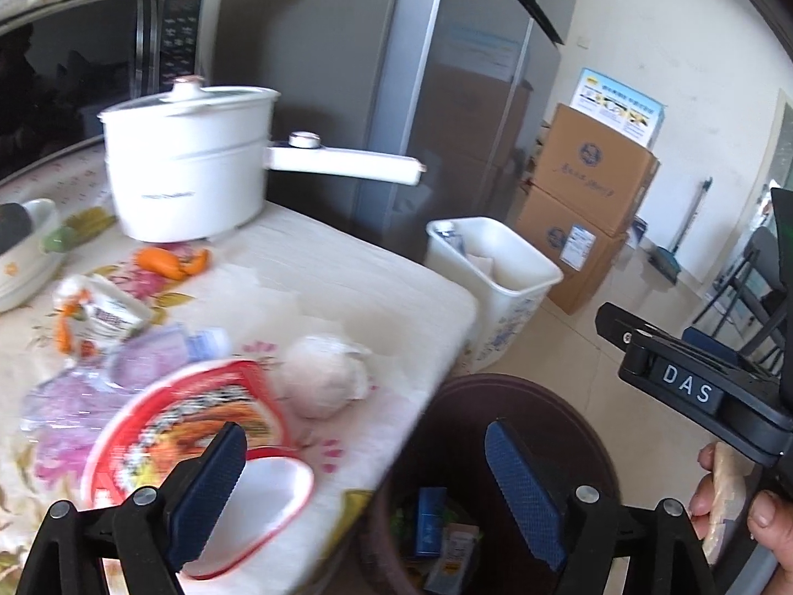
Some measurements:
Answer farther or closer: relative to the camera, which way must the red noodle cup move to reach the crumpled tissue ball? farther
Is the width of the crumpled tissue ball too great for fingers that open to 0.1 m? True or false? false
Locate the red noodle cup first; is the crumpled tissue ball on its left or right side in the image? right
